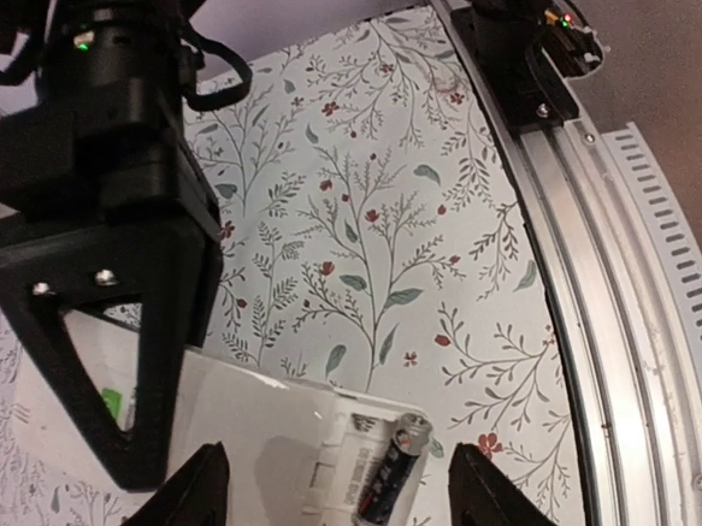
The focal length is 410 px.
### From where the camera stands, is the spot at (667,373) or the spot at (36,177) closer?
The spot at (36,177)

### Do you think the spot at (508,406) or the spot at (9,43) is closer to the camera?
The spot at (9,43)

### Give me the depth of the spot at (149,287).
9.4 cm

